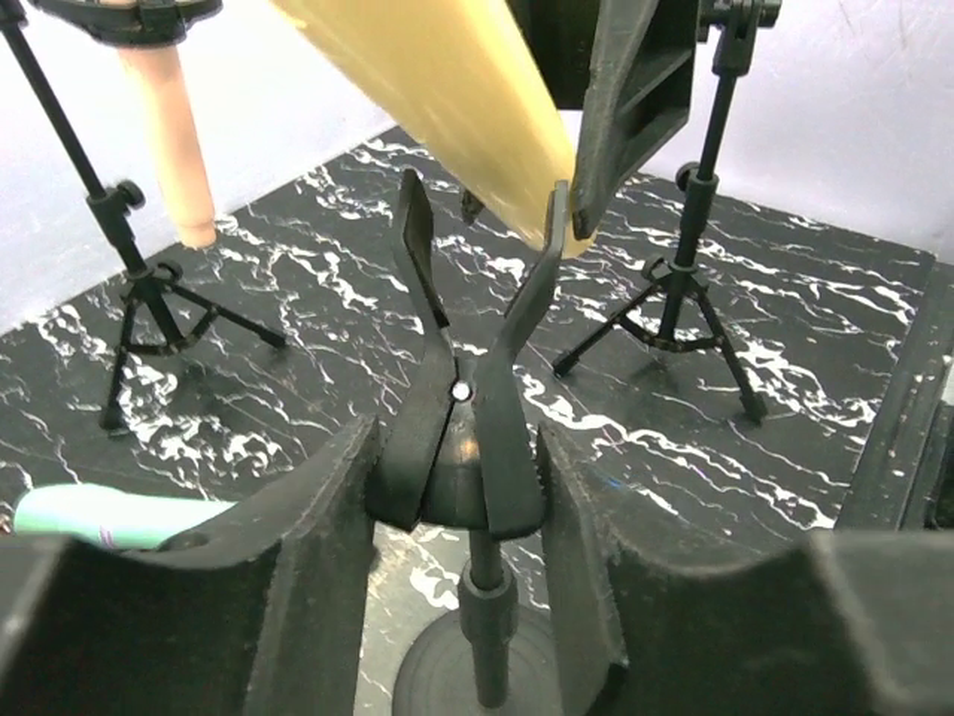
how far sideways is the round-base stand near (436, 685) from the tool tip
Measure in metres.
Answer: 0.015 metres left.
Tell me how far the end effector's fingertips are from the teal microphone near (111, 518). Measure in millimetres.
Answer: Roughly 334 millimetres.
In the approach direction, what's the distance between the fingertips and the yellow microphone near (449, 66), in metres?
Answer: Roughly 0.031 metres.
